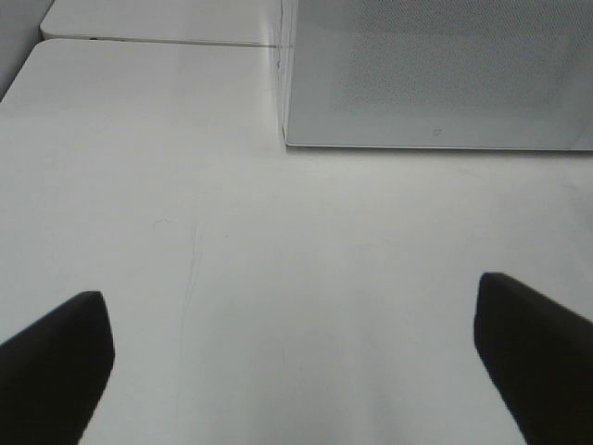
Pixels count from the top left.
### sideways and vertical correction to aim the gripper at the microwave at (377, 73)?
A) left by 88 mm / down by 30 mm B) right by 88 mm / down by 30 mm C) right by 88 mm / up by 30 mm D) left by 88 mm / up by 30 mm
C

